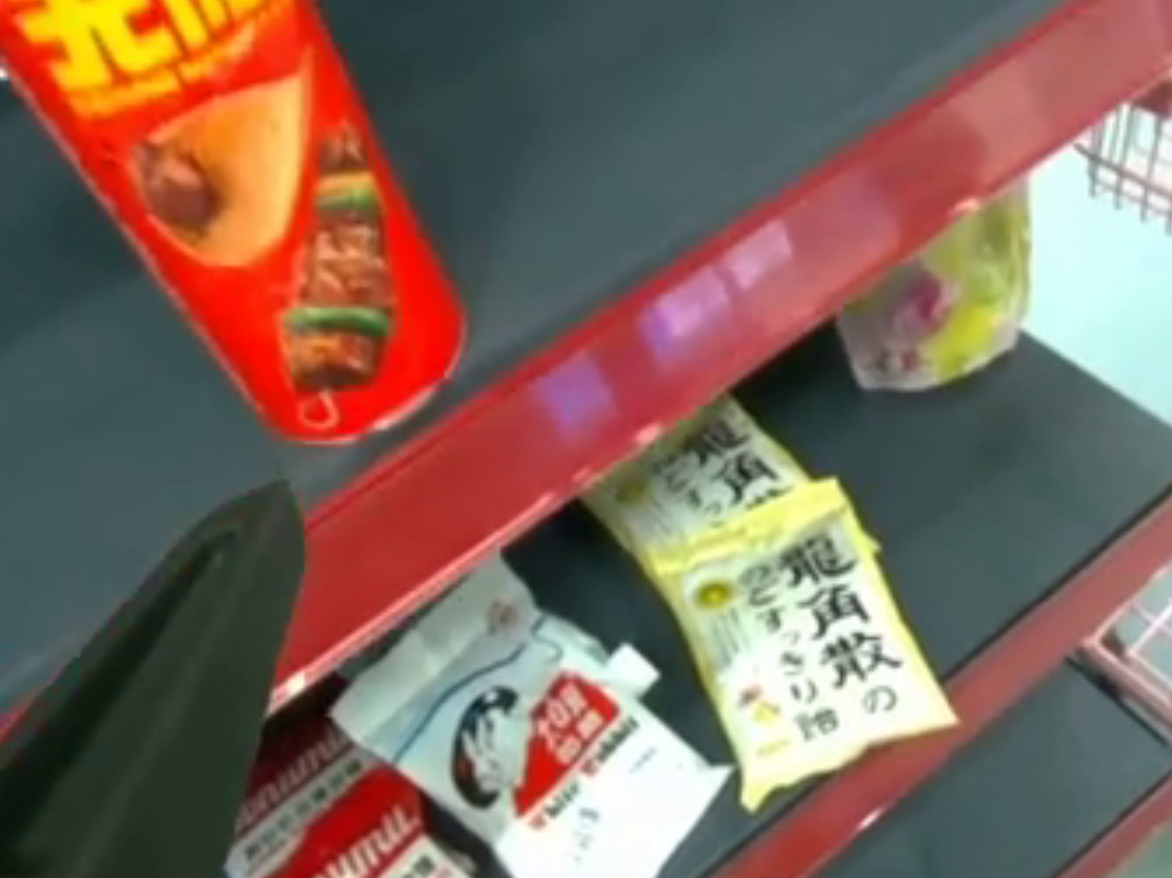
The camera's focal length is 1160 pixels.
Query: For someone being photographed and looking back at this camera, is the yellow packet at pixel column 820, row 645 on their right or left?
A. left
B. right
Result: A
Query: If the robot grabbed at the view's centre and missed the yellow packet at pixel column 820, row 645, which way should the next attempt move, right or left?
A. right
B. left
Result: A
